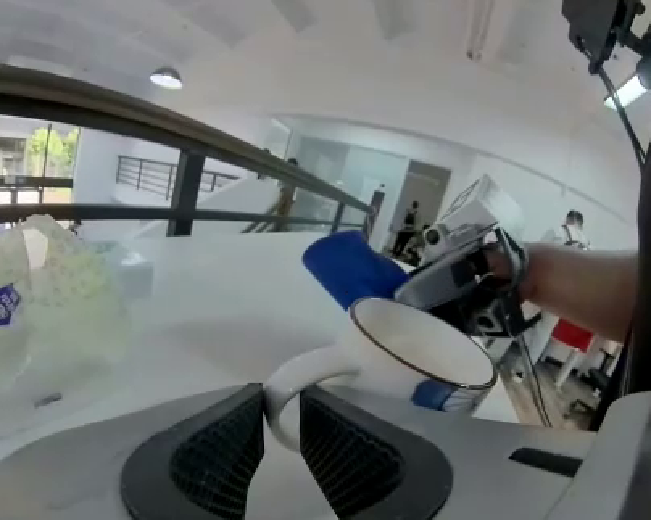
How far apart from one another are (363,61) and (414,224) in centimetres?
272.6

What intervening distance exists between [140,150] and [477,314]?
5757 millimetres

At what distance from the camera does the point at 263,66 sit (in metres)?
3.149

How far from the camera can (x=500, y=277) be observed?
223mm

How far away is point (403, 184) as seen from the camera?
4.282m

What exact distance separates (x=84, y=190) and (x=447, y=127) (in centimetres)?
653.6

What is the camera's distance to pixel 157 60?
3.066 m

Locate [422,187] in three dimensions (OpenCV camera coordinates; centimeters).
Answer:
(173.2, -126.3, 422.0)

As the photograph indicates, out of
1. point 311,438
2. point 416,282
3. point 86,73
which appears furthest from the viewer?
point 86,73

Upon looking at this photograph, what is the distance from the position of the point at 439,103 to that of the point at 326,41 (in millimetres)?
1819

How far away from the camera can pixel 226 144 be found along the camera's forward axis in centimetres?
59.5

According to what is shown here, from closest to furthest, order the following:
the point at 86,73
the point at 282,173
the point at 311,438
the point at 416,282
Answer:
1. the point at 311,438
2. the point at 416,282
3. the point at 282,173
4. the point at 86,73

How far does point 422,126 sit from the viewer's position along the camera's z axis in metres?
2.953

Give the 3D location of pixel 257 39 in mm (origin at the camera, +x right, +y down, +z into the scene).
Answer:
(-930, -3572, 3059)

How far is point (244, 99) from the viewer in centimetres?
332.7

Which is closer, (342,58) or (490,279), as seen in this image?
(490,279)

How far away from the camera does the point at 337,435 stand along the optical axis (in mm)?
77

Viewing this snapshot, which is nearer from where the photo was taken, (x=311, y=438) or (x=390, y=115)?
(x=311, y=438)

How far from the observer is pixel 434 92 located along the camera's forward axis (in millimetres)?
2817

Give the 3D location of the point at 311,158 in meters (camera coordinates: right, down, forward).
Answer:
(-0.220, -1.941, 4.509)

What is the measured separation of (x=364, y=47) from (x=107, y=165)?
5358 millimetres

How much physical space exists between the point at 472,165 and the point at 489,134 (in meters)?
0.554

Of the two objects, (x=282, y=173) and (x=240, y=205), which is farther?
(x=240, y=205)
